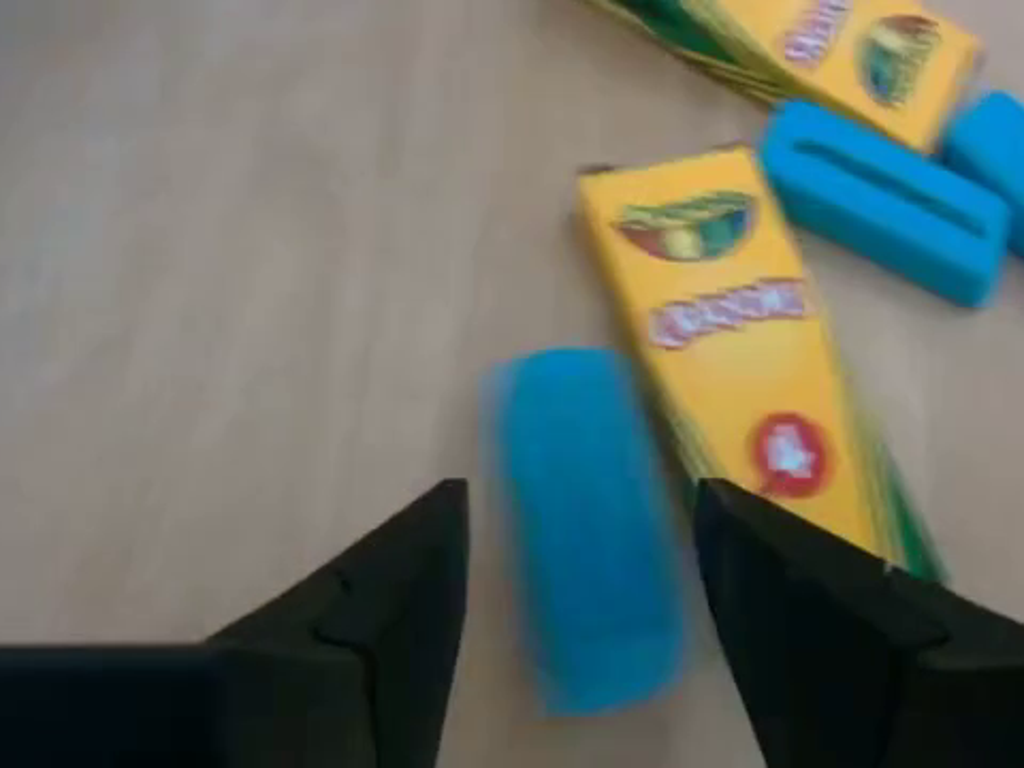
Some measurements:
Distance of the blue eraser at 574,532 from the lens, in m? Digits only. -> 0.113
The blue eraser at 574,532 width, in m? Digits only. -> 0.026
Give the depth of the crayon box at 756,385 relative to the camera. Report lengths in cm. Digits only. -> 12.2
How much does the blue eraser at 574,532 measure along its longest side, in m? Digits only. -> 0.060
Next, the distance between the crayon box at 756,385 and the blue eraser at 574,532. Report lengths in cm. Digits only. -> 4.2
